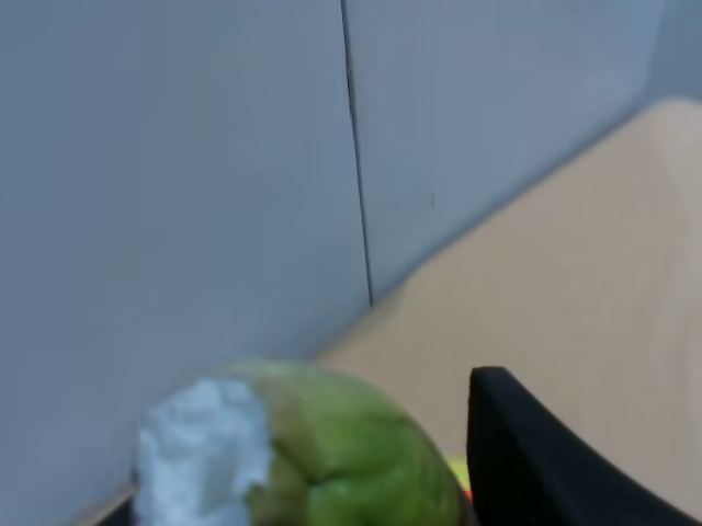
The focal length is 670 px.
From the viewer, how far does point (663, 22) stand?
0.628m

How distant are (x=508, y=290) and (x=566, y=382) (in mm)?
91

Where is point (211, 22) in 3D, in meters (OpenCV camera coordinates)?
(-0.066, -0.112, 0.311)

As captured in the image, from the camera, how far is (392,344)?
0.506 meters

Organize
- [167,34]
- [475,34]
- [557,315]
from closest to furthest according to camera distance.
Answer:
[167,34] < [475,34] < [557,315]

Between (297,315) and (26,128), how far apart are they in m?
0.248

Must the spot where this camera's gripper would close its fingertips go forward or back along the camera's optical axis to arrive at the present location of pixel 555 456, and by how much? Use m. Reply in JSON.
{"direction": "back", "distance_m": 0.033}

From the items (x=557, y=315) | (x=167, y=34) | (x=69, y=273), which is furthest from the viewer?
(x=557, y=315)

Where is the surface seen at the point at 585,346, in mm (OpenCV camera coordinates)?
(168, 60, 490)

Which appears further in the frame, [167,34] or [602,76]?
[602,76]

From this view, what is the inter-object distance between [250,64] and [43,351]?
18.5 cm

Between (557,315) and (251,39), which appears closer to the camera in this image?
(251,39)

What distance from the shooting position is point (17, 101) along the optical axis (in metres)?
0.273

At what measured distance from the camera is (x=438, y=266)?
21.94 inches

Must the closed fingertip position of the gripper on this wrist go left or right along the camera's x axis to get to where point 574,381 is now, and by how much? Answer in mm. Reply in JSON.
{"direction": "right", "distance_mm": 150}

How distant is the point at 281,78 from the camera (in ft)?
1.175

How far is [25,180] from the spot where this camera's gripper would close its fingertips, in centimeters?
23.7

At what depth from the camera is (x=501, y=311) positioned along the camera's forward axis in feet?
1.703

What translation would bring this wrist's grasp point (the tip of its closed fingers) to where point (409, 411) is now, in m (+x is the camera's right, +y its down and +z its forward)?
(0.035, 0.074, 0.345)

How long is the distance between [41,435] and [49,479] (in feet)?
0.142

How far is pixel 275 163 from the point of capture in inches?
15.41

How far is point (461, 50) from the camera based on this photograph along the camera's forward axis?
45.0cm

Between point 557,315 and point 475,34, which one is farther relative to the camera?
point 557,315

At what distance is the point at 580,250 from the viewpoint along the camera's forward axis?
0.556 m

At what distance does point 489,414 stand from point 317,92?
0.311 meters

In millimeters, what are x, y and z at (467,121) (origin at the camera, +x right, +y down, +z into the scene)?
(85, -108, 503)

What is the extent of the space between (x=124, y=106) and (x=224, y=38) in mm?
58
